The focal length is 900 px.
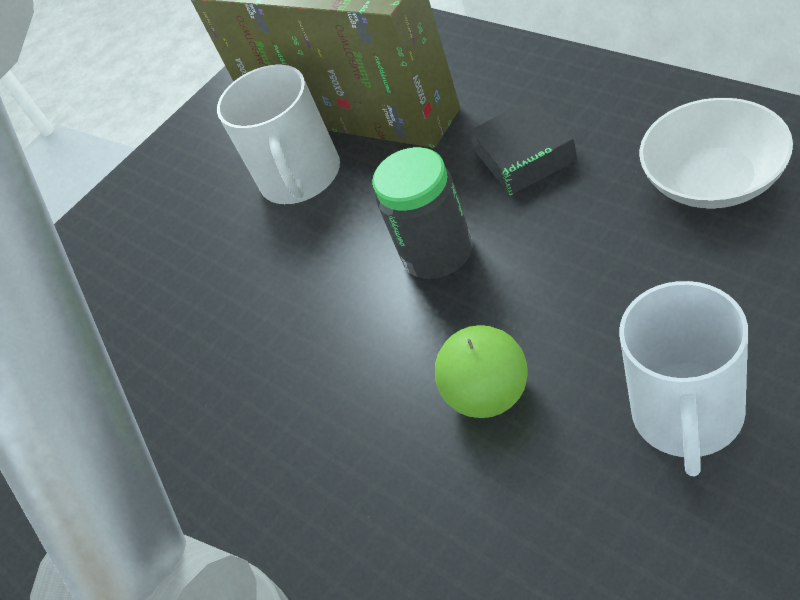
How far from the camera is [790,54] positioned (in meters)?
1.12

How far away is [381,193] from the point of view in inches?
29.31

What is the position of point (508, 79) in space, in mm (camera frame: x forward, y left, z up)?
(955, -115, 233)

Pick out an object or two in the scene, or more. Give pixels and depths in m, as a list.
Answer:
- jar (422, 212): 0.744 m

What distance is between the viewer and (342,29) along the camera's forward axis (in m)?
0.84

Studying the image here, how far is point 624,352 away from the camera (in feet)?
1.96

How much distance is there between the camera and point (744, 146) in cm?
79.9

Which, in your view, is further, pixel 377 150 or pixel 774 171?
pixel 377 150

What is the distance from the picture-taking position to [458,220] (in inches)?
30.59

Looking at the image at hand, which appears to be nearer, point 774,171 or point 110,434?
point 110,434

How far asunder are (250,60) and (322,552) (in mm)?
526

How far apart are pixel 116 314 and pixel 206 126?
27.0 centimetres

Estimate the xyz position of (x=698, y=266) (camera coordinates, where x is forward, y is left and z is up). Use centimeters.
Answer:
(74.4, -24.6, 2.8)

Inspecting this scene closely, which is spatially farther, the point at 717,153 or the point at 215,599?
the point at 717,153

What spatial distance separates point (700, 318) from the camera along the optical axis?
63.9 cm

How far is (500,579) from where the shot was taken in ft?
2.07

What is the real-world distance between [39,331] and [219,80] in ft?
2.45

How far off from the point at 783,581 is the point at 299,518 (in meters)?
0.35
